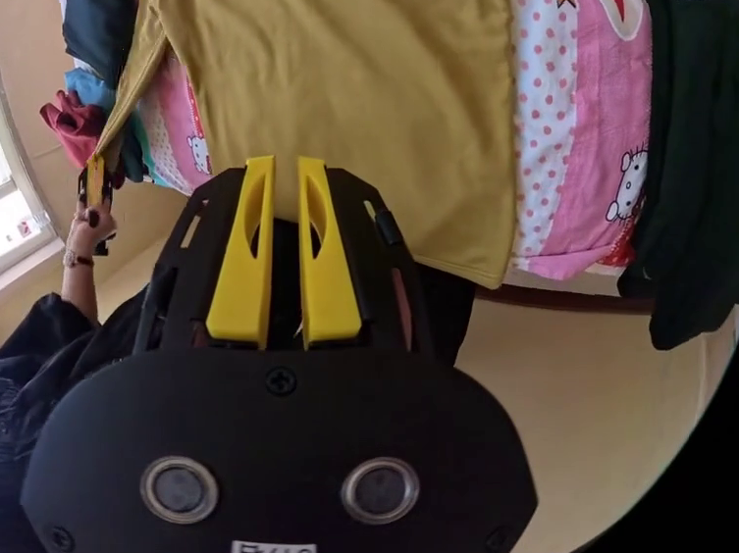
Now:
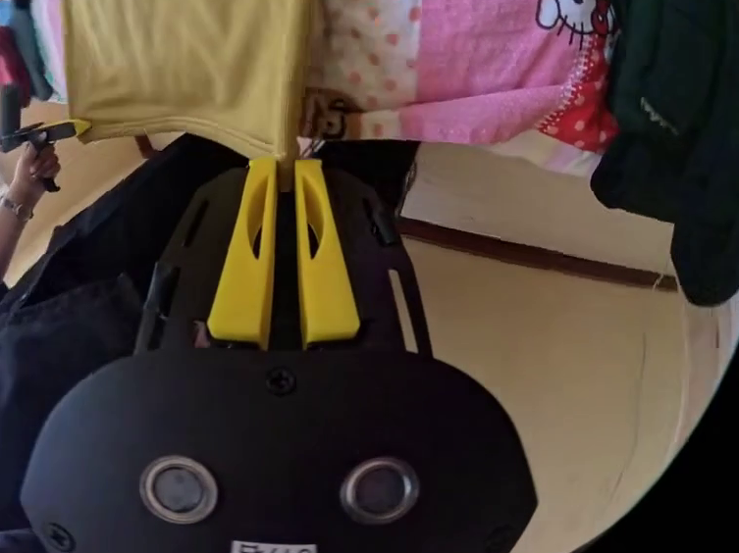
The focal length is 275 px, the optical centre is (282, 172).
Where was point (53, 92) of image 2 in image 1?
[148, 173]
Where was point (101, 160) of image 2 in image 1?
[157, 218]
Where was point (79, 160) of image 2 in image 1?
[136, 218]
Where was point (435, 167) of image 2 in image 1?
hidden
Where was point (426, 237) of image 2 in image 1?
[478, 293]
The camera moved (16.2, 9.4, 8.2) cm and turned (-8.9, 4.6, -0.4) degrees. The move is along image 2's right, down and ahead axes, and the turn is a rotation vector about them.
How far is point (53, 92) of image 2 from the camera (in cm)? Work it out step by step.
In image 1: (148, 173)
Lens distortion: too large to triangulate
Depth by eye ≈ 48.9 cm
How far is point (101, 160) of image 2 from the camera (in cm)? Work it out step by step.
In image 1: (157, 218)
Lens distortion: too large to triangulate
Depth by eye ≈ 127.3 cm
